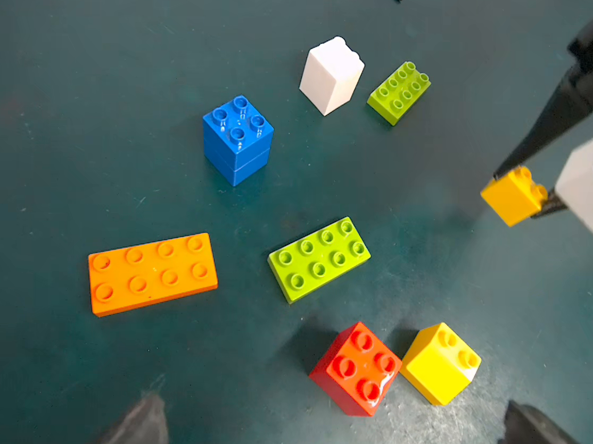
The orange brick at pixel column 146, row 274: how wide, in meters?
0.033 m.
